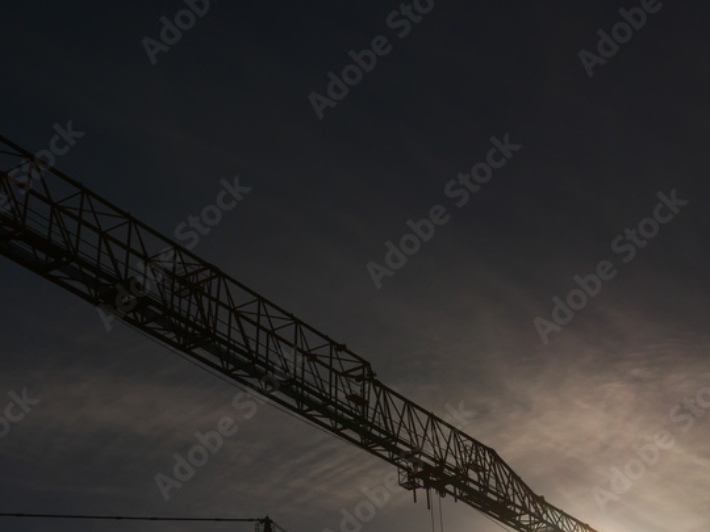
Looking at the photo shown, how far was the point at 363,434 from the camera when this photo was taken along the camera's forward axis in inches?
1781

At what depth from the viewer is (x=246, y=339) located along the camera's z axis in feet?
132

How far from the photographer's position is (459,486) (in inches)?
1970

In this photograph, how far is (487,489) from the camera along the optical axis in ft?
169

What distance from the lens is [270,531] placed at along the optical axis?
77987 millimetres

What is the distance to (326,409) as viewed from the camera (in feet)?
143

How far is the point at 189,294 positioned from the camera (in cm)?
3888

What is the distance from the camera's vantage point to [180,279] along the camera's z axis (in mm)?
38793
